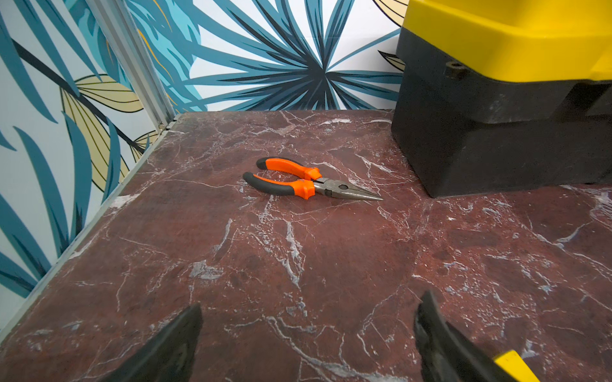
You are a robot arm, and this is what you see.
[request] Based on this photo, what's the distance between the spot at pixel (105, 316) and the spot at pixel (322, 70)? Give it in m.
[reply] 0.412 meters
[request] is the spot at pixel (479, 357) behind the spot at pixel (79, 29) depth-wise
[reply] no
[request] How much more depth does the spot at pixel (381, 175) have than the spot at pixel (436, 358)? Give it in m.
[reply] 0.200 meters
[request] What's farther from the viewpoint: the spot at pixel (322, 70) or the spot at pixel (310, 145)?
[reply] the spot at pixel (322, 70)
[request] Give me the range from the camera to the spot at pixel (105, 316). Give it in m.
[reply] 0.179 meters
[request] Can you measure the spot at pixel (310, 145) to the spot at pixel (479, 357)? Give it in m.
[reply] 0.289 meters
